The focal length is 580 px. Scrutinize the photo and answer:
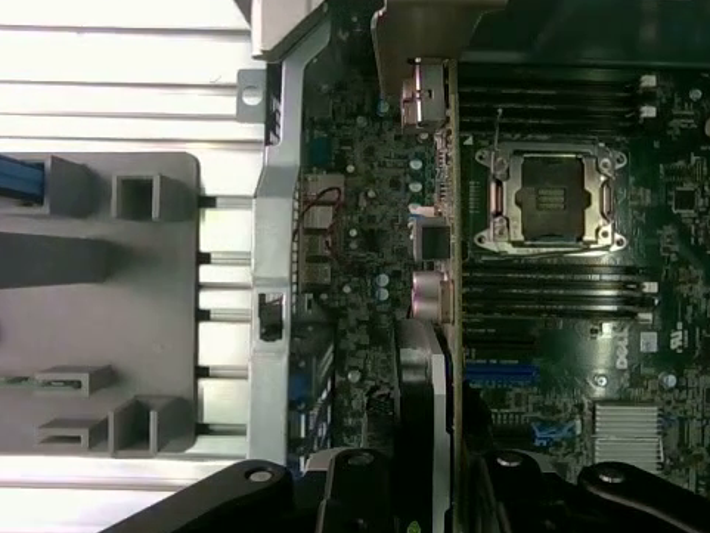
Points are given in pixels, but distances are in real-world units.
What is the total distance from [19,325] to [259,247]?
265 millimetres

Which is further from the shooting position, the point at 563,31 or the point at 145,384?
the point at 145,384

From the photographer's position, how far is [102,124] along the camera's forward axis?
421mm

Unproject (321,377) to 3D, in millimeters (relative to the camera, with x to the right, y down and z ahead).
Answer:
(-18, 59, 315)

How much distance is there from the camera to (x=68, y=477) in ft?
1.393

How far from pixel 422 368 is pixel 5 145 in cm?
40.7

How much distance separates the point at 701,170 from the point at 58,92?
454mm

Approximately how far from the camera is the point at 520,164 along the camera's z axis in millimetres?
378

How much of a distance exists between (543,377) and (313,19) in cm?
26.7

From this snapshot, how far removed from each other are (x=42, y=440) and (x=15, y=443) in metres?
0.037

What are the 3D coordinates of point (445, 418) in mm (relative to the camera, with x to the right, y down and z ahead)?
(21, 34, 132)

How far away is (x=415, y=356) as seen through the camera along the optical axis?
0.140 m

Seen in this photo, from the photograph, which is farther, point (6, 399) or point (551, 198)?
point (6, 399)

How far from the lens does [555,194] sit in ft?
1.240

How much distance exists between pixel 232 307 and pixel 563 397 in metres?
0.234

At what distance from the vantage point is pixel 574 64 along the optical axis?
0.373 m

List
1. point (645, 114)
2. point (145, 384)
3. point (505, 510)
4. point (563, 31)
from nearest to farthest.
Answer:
point (505, 510), point (563, 31), point (645, 114), point (145, 384)

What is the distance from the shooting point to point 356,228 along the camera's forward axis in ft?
1.279

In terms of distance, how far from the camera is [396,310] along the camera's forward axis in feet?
1.273

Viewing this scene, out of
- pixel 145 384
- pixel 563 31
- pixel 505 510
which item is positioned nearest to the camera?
pixel 505 510

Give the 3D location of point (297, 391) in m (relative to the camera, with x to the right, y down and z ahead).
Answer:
(-0.027, 0.059, 0.278)

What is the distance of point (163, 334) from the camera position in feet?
1.358

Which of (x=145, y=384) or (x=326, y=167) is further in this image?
(x=145, y=384)
